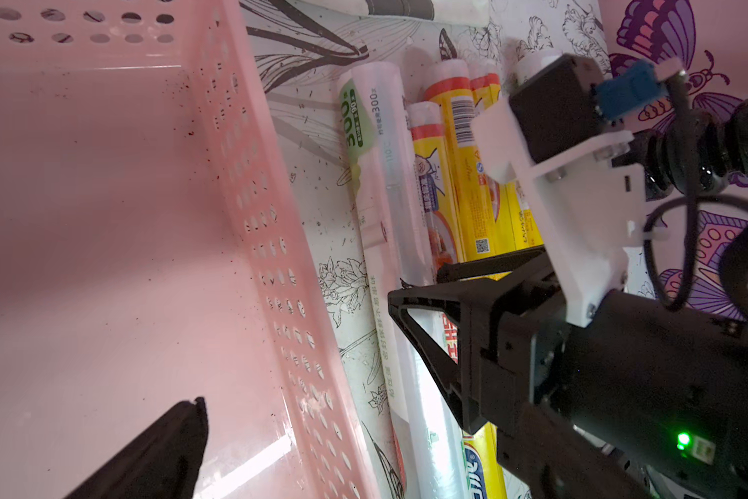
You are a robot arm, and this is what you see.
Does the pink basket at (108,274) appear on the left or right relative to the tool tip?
Left.
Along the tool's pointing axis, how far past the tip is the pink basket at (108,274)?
0.085 metres.
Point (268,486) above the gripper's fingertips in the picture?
No.
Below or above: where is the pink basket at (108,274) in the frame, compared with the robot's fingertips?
Above.
